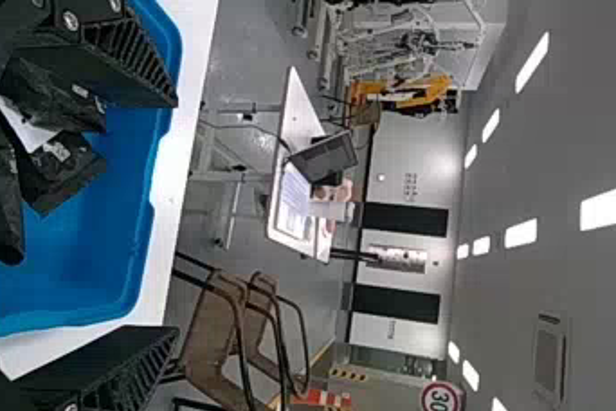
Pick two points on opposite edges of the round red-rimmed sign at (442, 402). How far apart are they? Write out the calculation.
Actual span ≈ 45.0 cm
Opposite edges: (420, 402), (460, 402)
Span in pixels = 460 − 420 = 40 px
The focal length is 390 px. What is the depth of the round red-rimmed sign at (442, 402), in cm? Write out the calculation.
Distance = focal length × actual span / span in pixels = 390 × 45.0 / 40 = 438.8 cm
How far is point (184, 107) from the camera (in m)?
0.60
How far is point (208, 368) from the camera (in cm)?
157.8
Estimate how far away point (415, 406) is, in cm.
750.8
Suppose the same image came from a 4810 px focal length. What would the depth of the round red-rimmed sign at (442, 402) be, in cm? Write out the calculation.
Distance = focal length × actual span / span in pixels = 4810 × 45.0 / 40 = 5411.2 cm
